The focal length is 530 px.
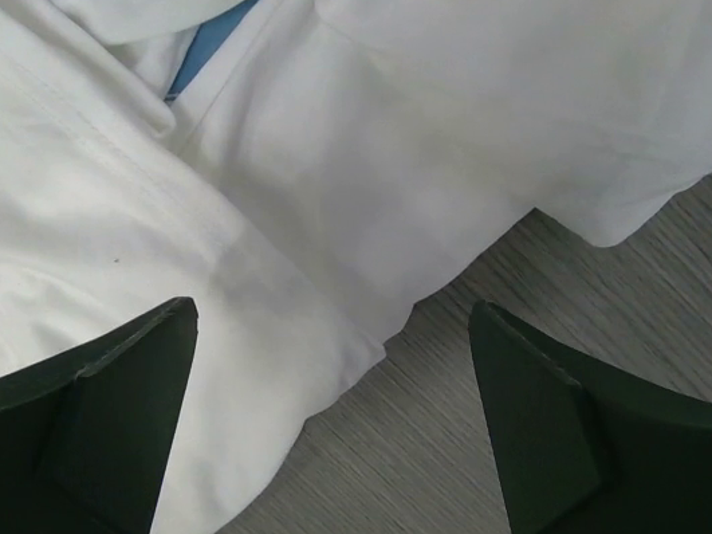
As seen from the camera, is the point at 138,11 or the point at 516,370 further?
the point at 138,11

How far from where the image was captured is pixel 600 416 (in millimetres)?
79

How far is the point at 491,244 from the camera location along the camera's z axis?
0.175 m

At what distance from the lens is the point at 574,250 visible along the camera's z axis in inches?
6.77

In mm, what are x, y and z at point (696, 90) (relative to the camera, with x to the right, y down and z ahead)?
(83, -43, 127)

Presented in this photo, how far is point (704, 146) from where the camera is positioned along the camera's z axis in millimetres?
130

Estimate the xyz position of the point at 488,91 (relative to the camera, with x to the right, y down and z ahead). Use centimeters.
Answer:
(3.6, -4.8, 14.2)

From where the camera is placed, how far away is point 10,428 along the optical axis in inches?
2.62

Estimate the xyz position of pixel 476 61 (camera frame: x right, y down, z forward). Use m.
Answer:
(0.032, -0.055, 0.140)

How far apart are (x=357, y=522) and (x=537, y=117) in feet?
0.556

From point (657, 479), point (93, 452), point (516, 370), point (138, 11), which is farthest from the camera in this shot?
point (138, 11)

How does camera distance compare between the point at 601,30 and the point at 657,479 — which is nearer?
the point at 657,479

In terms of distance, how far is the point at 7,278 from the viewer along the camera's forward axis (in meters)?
0.177

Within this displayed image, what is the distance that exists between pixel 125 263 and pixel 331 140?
0.260ft

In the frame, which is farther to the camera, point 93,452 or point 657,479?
point 93,452

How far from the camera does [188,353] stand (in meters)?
0.144

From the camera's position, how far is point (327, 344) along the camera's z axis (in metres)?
0.174

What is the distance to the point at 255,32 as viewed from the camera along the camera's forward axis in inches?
6.43

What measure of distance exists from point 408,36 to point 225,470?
6.18 inches

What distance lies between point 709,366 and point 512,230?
0.080 meters

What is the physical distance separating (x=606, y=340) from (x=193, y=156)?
152 mm

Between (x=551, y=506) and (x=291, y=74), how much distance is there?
0.135 metres

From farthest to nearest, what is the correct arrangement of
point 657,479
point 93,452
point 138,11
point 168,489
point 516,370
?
point 168,489
point 138,11
point 516,370
point 93,452
point 657,479
